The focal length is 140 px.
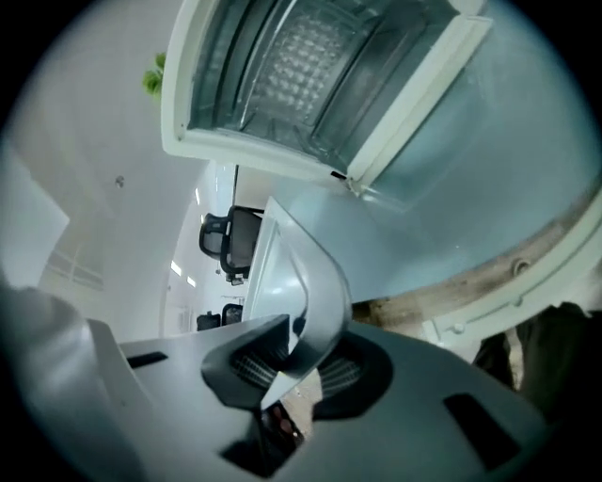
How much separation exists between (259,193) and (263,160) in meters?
0.94

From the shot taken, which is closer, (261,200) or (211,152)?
(211,152)

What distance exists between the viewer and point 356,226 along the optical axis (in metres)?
0.20

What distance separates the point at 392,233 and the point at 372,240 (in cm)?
3.1

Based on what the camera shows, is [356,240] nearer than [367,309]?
Yes

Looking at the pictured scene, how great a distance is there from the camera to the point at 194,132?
0.349 ft

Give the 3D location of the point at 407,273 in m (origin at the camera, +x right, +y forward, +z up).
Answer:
(0.111, 0.128, -0.030)

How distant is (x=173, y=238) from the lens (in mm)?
2136

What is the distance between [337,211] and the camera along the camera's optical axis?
25.1cm

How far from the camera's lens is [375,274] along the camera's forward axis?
0.538ft

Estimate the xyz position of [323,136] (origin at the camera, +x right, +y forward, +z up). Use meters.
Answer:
(0.050, 0.291, 0.257)

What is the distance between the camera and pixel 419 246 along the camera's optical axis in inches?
4.70

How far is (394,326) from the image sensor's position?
0.77 meters

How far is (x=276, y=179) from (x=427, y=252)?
88.4 cm

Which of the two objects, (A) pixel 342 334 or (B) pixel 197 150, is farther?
(B) pixel 197 150

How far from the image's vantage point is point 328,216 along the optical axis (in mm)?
274

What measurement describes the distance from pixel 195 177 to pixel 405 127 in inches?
156.02
